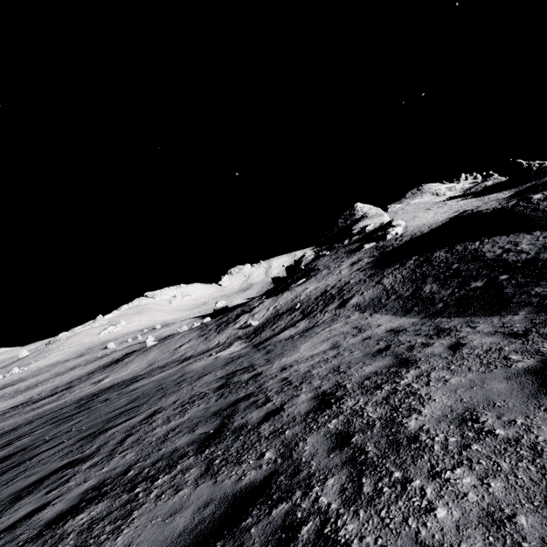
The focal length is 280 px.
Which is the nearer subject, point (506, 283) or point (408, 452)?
point (408, 452)

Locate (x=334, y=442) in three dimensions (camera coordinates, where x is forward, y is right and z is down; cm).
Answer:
(345, 75, 210)

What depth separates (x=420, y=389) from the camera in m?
4.29

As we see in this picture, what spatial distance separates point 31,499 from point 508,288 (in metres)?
13.5

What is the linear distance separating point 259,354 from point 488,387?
10510 millimetres

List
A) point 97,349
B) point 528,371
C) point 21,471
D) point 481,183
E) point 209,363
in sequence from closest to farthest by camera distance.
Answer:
point 528,371 < point 21,471 < point 209,363 < point 481,183 < point 97,349

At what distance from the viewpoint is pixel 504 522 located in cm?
181

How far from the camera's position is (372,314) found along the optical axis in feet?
46.6

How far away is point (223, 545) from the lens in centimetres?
240

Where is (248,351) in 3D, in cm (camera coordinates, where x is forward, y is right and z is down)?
(1544, -138, 436)

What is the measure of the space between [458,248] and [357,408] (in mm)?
18211

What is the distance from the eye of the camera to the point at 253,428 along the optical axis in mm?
4803

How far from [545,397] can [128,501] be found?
17.3 ft

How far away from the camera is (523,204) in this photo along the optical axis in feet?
60.1

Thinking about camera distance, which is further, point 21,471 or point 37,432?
point 37,432

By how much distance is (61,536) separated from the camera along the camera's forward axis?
344 cm

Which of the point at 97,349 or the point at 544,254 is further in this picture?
the point at 97,349

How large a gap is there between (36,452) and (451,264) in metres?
20.0

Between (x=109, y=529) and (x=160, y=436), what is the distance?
9.98 feet

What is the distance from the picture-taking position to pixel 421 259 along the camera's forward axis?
20.2 metres

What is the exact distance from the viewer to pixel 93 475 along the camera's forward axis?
5.15 meters

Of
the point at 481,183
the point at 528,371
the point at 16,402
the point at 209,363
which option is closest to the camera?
the point at 528,371

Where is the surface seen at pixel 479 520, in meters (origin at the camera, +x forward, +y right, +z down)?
(1.87, 1.38, 1.66)
